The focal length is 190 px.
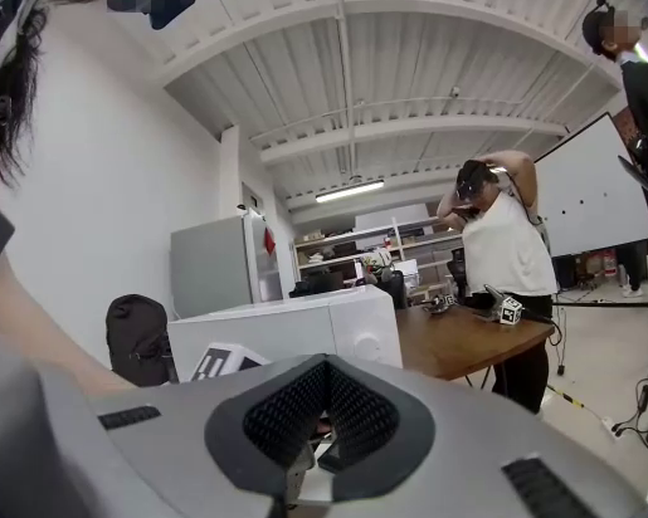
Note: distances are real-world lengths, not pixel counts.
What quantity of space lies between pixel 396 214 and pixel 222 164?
11.815 ft

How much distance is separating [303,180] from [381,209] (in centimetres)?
186.6

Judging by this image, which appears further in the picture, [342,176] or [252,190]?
[342,176]

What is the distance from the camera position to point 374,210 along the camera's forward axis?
4.110m

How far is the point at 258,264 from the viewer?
99.6 centimetres

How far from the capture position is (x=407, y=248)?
353.9cm

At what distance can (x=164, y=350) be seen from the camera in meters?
0.507

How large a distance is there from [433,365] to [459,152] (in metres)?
4.082

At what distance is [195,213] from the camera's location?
1347 mm

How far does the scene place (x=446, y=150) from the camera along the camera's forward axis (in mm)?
2823

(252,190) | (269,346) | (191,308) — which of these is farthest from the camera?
(252,190)

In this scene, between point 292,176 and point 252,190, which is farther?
point 292,176

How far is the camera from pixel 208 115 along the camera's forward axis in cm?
153.8

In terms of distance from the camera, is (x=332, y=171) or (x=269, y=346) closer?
(x=269, y=346)

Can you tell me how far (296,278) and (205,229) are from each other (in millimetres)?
2638

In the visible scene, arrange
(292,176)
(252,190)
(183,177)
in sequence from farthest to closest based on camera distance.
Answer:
1. (292,176)
2. (252,190)
3. (183,177)

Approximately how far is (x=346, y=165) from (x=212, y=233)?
2.759 meters

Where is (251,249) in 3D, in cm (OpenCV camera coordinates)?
(-38.4, -4.9, 96.4)

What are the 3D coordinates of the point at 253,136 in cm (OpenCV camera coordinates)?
(-88.0, -152.0, 203.8)

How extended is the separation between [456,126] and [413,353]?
2.966 meters

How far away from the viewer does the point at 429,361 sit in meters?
0.522

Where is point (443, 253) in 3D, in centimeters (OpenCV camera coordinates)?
(309.1, -14.0, 443.2)

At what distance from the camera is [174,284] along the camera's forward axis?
0.944m
